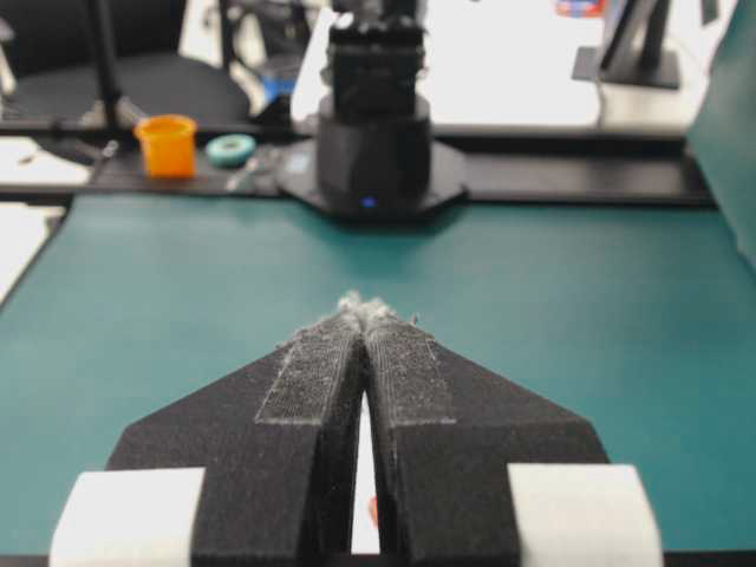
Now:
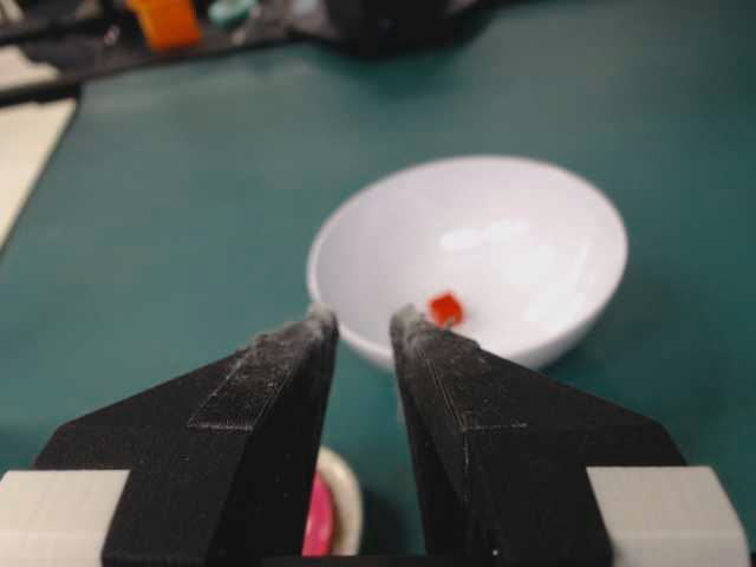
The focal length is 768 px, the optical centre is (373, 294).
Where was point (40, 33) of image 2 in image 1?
[41, 131]
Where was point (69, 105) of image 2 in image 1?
[57, 213]
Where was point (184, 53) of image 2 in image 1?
[178, 187]
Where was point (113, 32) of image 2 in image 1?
[113, 147]
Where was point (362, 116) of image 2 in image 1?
[333, 286]
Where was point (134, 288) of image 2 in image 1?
[93, 423]
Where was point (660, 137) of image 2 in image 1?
[596, 365]
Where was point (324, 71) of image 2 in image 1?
[305, 233]
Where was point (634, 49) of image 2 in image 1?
[584, 272]
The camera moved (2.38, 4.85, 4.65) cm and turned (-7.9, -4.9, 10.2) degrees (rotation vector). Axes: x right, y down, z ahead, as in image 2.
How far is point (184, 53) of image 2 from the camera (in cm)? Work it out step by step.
Match in image 1: (178, 187)
Lens distortion: small
Corrected for the turn = (178, 187) rotated by (7.9, 4.9, -10.2) degrees = (217, 111)
Shift in y = 111 − 53 = 58 px
Pixels from centre = 111 − 294 = -183 px
Depth = (focal length × move down − pixels from centre × move ahead) / shift = (768 × 4.85 − (-183) × 4.65) / 58 = (3724.8 − (-850.95)) / 58 = 4575.75 / 58 = 78.9 cm
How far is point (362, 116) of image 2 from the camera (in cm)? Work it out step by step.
Match in image 1: (333, 286)
Lens distortion: small
Corrected for the turn = (333, 286) rotated by (7.9, 4.9, -10.2) degrees = (388, 181)
Shift in y = 181 − 116 = 65 px
Pixels from centre = 181 − 294 = -113 px
Depth = (focal length × move down − pixels from centre × move ahead) / shift = (768 × 4.85 − (-113) × 4.65) / 65 = (3724.8 − (-525.45)) / 65 = 4250.25 / 65 = 65.4 cm
